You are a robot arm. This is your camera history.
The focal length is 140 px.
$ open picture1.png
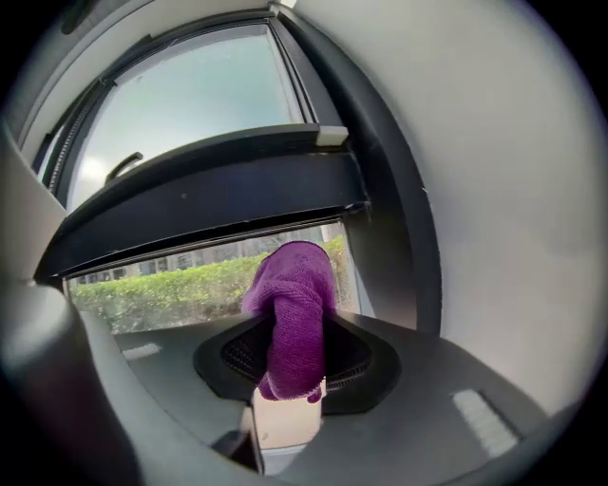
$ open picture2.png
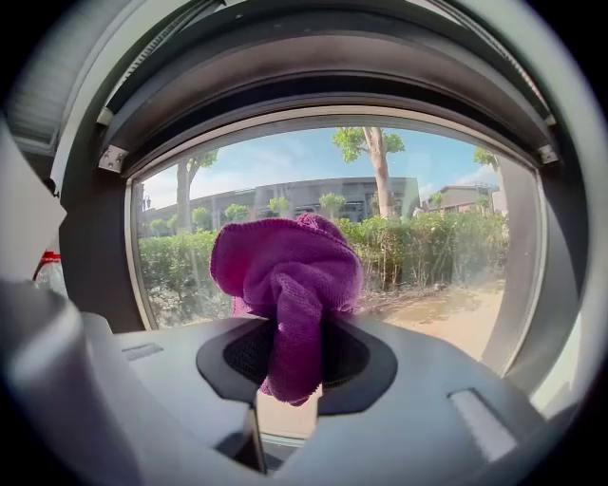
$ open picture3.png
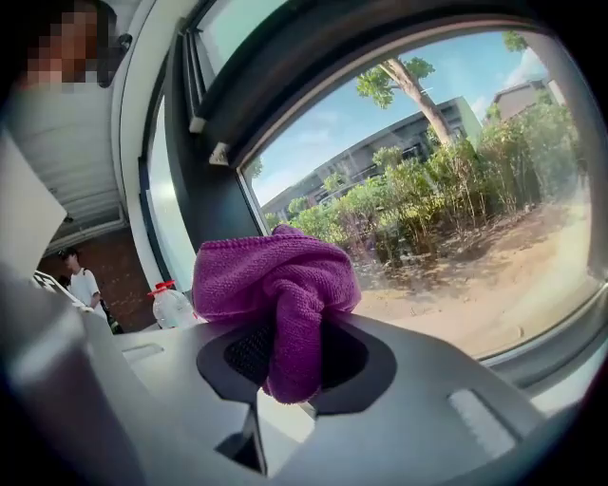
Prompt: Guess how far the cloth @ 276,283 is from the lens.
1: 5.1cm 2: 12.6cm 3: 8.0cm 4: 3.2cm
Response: 3

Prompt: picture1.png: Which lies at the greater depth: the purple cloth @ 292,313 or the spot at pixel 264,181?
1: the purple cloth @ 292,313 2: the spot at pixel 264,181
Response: 2

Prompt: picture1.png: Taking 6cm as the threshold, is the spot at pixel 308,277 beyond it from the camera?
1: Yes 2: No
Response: 1

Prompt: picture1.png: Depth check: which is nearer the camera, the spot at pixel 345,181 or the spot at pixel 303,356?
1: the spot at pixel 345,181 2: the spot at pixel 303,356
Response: 2

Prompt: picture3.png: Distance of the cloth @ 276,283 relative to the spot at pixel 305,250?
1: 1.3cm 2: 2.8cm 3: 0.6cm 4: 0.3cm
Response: 2

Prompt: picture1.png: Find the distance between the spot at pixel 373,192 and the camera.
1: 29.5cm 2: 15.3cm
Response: 2

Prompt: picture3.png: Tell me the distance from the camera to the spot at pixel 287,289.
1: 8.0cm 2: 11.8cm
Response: 1

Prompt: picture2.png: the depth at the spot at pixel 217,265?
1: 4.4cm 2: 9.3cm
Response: 2

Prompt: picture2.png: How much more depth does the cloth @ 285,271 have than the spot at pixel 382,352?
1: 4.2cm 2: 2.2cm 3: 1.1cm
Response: 1

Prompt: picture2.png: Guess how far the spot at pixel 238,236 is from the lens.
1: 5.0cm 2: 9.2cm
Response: 2

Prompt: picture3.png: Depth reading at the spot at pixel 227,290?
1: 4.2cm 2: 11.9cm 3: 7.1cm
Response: 3

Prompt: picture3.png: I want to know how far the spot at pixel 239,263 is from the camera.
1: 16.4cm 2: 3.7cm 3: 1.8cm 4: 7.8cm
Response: 4

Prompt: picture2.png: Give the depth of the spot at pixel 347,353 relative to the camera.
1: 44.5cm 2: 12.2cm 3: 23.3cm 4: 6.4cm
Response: 4

